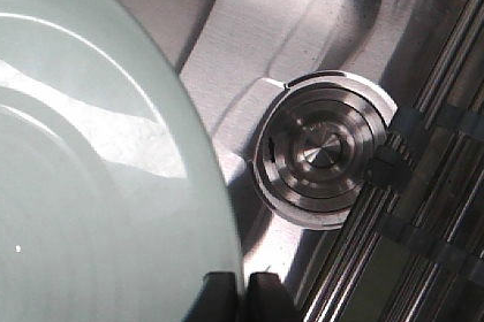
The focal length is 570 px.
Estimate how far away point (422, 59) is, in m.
0.475
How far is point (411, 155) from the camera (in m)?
0.285
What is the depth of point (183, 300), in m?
0.136
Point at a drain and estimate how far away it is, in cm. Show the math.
Position in the image: (322, 129)
Endpoints: (282, 215), (351, 74)
Size in pixels = √((351 − 282)² + (215 − 74)²) = 157 px
Physical size ≈ 13.9 cm
Depth = focal length × physical size / size in pixels = 570 × 13.9 / 157 = 50.5 cm
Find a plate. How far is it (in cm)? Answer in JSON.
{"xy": [53, 213], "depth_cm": 15.2}
